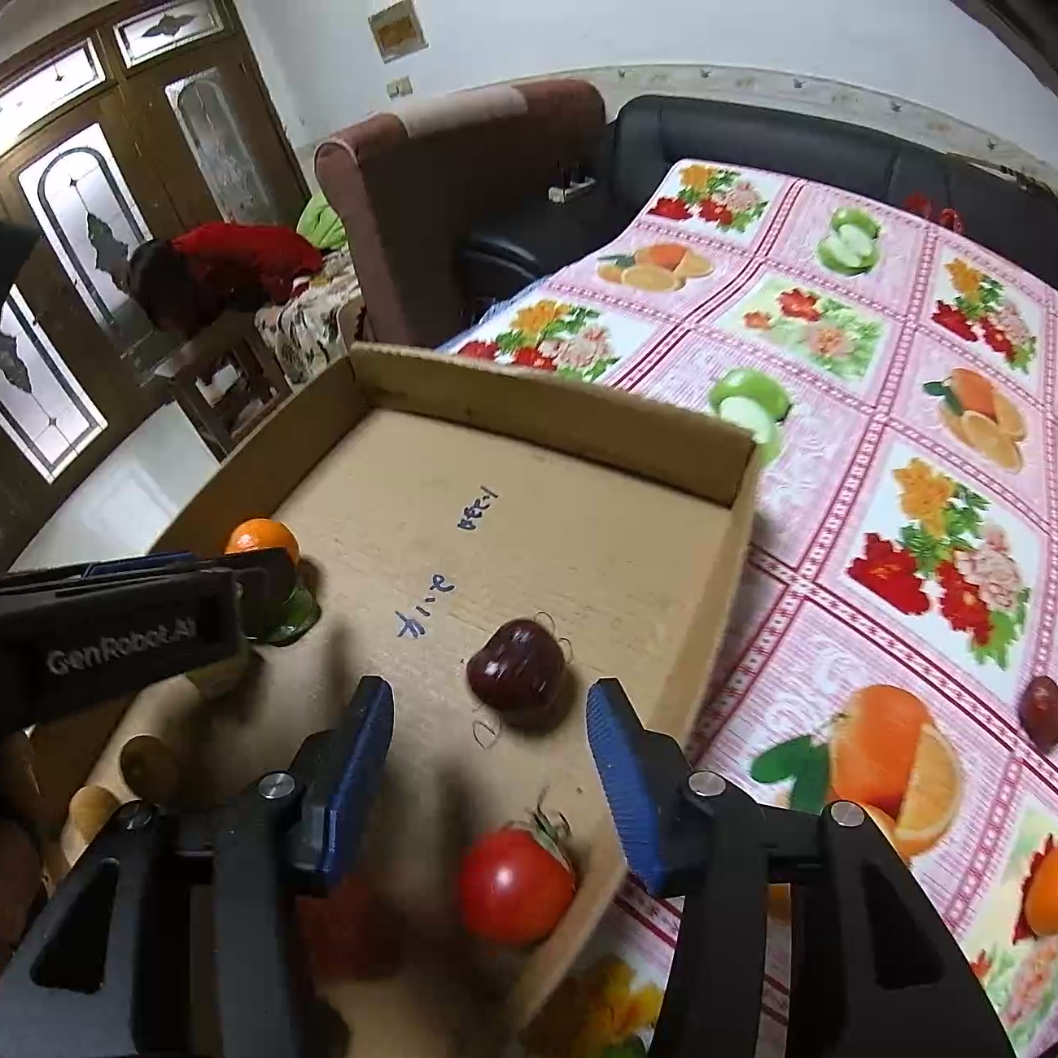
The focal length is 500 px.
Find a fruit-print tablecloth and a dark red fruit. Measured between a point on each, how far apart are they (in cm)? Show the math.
Fruit-print tablecloth: at (879, 489), depth ≈ 17.2 cm
Dark red fruit: at (518, 670), depth ≈ 14.0 cm
Offset in the image plane ≈ 17.8 cm
Depth offset = 17.2 - 14.0 = 3.2 cm
Straight-line distance = √(offset in the image plane² + depth offset²) = √(17.8² + 3.2²) = 18.1 cm
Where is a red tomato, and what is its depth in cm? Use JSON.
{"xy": [515, 884], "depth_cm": 10.0}
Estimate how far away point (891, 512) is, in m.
0.165
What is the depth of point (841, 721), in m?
0.130
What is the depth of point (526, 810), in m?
0.136
